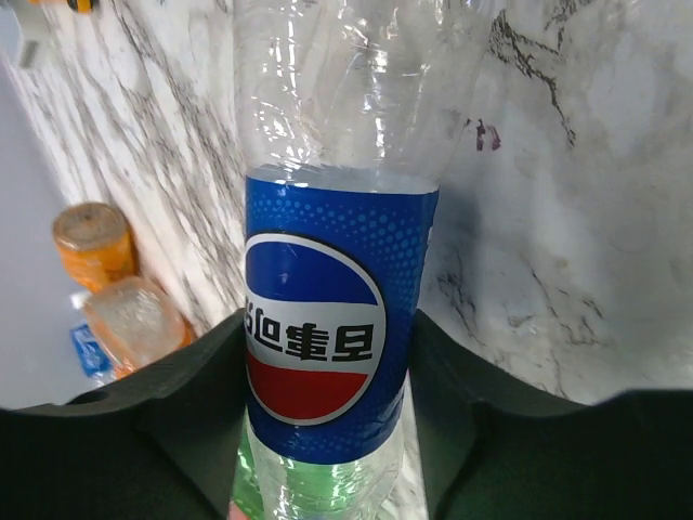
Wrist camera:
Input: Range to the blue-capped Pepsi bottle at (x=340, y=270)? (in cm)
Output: The depth at the blue-capped Pepsi bottle at (x=340, y=270) is 10.4 cm.
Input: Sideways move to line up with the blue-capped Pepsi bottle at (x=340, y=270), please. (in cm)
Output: In the left-right direction, the blue-capped Pepsi bottle at (x=340, y=270) is displaced from the claw by 0.4 cm right.
